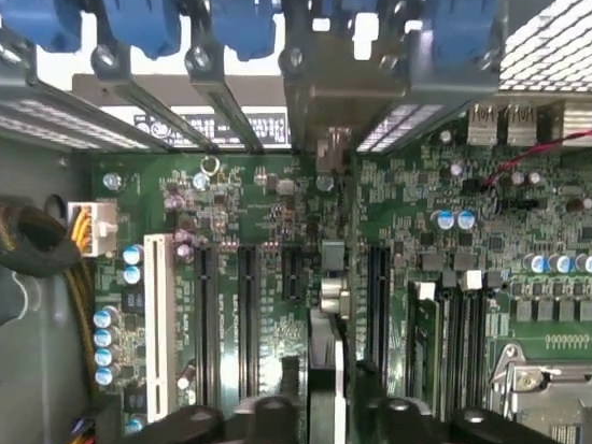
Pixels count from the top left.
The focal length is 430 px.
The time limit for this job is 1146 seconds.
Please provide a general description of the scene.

The photo looks down into an open computer case containing a green motherboard with several expansion and memory slots. Blue parts and metal slot covers line the top of the view, and cables enter from the left. Dark, blurred parts are visible along the bottom edge.

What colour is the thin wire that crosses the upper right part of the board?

Pinkish red

Judging from the image, how far is the motherboard near [265, 212] from the CPU socket near [567, 395]?

17.2 cm

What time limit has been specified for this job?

The specified time limit is 1146 seconds.

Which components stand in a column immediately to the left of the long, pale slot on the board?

Round capacitors with blue-marked tops

